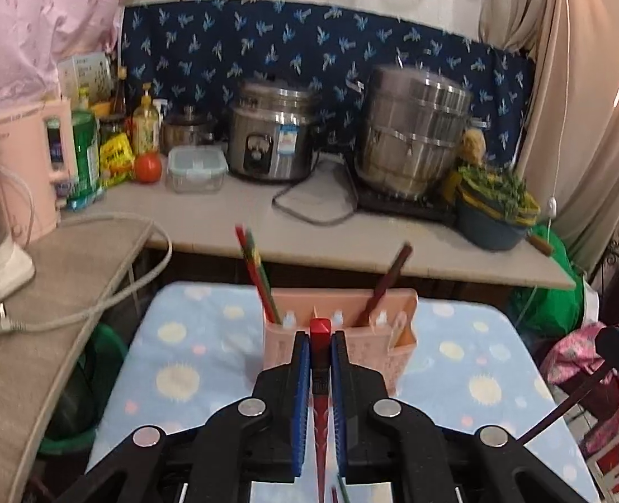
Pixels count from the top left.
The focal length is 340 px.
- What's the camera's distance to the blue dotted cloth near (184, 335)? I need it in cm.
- 49.0 cm.
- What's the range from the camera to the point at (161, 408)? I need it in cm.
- 37.6 cm.
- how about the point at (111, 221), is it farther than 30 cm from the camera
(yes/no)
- Yes.
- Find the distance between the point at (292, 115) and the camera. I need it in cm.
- 81.5 cm.
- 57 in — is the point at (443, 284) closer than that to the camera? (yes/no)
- Yes.
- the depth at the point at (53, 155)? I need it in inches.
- 20.4 in.
